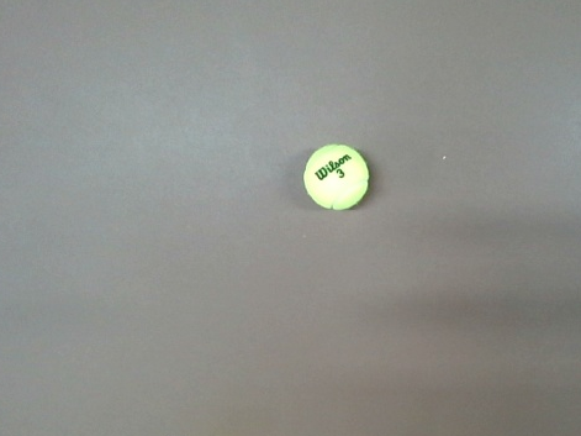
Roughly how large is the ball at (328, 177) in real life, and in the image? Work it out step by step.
Actual size ≈ 6.9 cm
Edge pixels: (302, 177), (369, 177)
Apparent size = 369 - 302 = 67 px
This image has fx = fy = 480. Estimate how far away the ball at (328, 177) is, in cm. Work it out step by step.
Distance from the camera = focal length · actual size / apparent size = 480 · 6.9 / 67 = 49.4 cm
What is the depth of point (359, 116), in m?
0.531
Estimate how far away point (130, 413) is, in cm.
61.8
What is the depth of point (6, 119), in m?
0.537
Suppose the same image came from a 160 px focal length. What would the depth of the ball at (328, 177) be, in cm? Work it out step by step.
Distance from the camera = focal length · actual size / apparent size = 160 · 6.9 / 67 = 16.5 cm
